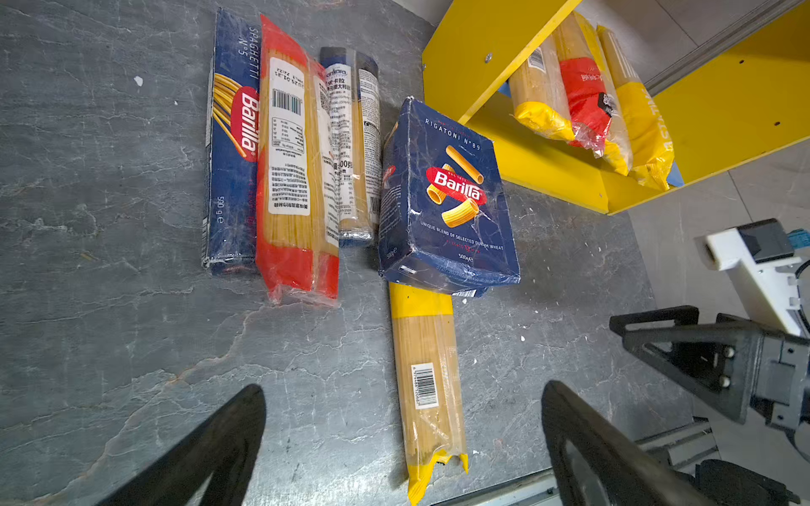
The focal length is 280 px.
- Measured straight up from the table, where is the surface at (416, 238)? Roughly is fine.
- around 4 inches
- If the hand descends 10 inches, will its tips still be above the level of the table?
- no
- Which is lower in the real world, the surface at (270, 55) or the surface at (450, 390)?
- the surface at (450, 390)
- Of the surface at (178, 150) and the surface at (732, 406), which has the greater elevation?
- the surface at (732, 406)
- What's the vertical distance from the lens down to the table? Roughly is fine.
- around 12 inches
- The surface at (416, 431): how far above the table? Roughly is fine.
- around 1 inch
